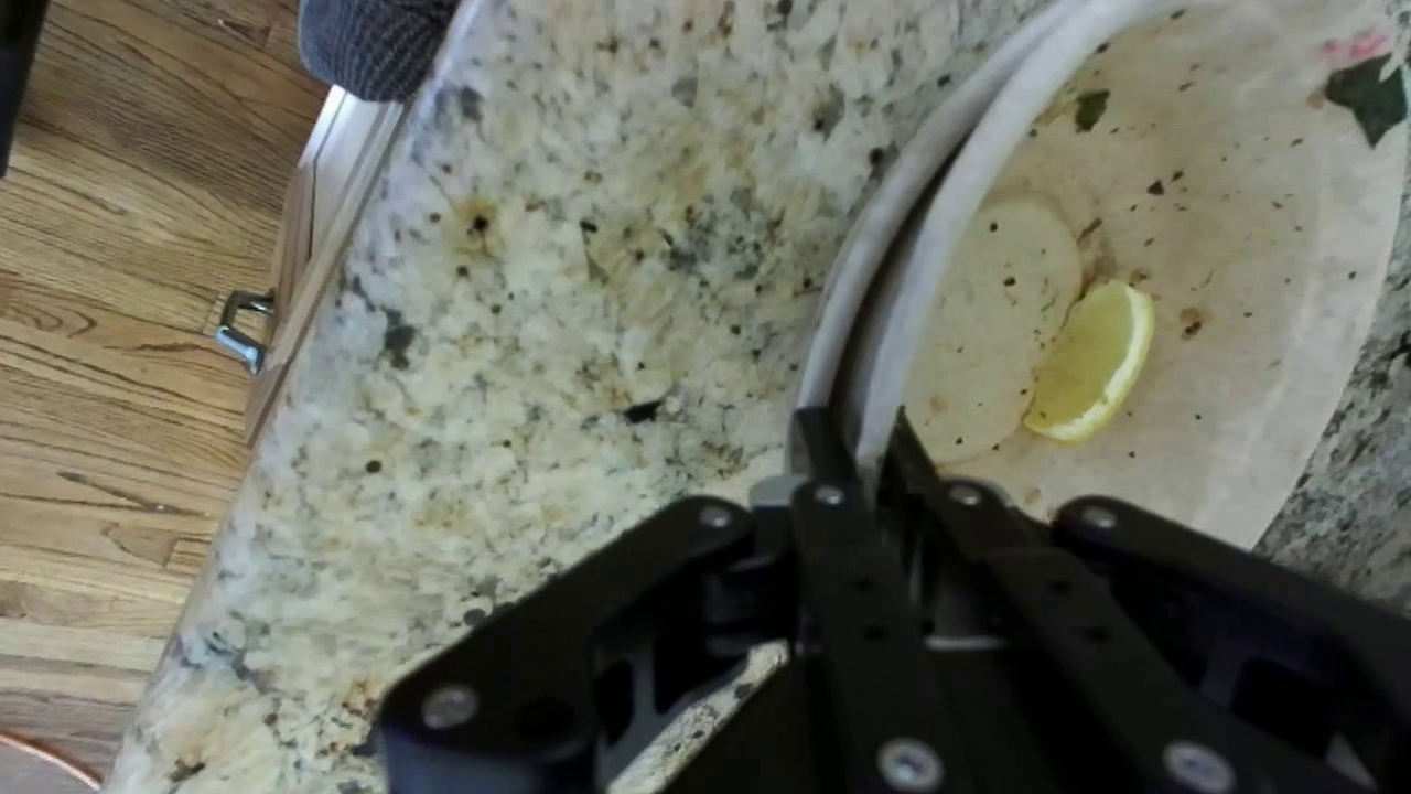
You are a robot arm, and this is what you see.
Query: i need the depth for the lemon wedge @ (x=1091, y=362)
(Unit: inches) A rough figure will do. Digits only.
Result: 10
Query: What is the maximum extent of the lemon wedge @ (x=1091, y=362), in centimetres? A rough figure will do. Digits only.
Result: 5
